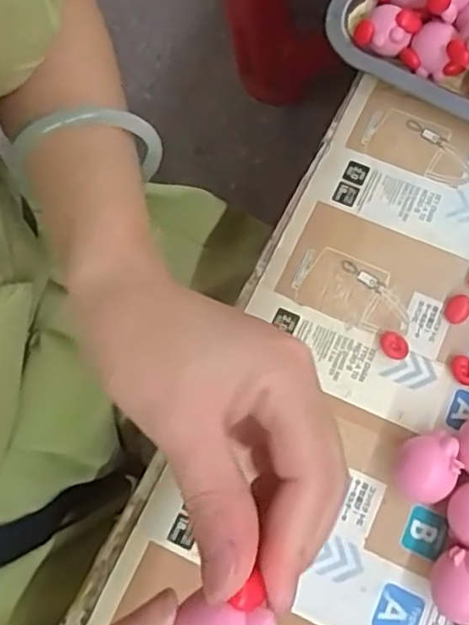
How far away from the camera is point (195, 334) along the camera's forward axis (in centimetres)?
20.6

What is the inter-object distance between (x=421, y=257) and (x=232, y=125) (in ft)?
3.245

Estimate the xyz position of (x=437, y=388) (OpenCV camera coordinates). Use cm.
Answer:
(10.4, 3.8, 31.2)

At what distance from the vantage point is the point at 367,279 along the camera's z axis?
0.332m

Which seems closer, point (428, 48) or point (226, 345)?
point (226, 345)

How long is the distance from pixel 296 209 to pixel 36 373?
0.549 ft

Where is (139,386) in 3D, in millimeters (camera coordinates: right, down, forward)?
(-27, 21, 204)

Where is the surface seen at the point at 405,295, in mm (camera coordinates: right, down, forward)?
(92, -10, 326)

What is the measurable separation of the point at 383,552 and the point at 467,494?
50 millimetres

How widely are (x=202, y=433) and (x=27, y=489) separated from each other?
216 millimetres

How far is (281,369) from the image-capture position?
19.8cm

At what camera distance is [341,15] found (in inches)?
13.68

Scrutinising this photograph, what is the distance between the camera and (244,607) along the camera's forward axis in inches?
7.30

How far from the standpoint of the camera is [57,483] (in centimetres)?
39.1

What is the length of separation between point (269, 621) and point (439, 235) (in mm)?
219

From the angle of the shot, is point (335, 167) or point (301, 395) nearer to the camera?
point (301, 395)

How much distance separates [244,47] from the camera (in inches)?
45.62

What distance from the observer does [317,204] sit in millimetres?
347

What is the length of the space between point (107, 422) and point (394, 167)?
0.727 ft

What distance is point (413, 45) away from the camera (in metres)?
0.336

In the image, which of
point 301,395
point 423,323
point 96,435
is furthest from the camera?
point 96,435

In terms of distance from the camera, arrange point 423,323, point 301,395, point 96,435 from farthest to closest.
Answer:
1. point 96,435
2. point 423,323
3. point 301,395

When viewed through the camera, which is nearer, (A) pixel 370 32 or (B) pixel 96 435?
(A) pixel 370 32
